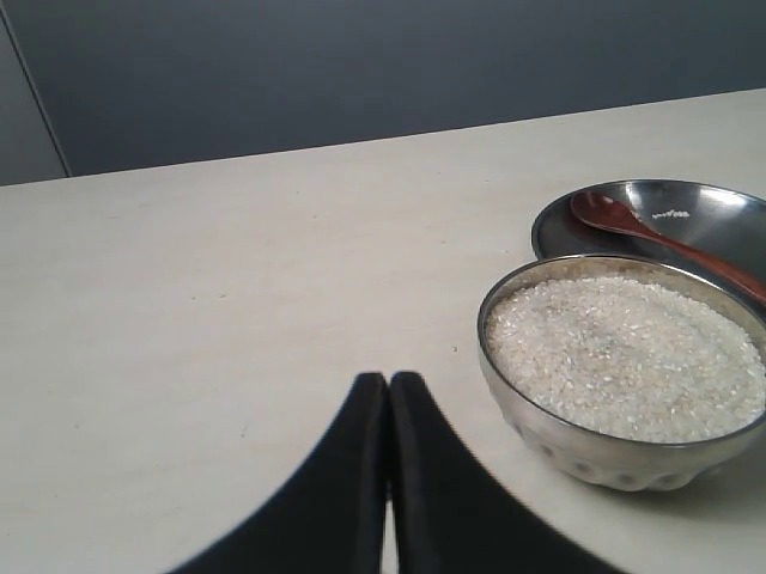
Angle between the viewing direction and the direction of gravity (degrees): 54
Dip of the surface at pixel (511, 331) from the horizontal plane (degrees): 12
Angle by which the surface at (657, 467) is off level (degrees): 78
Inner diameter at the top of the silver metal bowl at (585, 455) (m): 0.136
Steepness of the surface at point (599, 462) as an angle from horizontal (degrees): 75
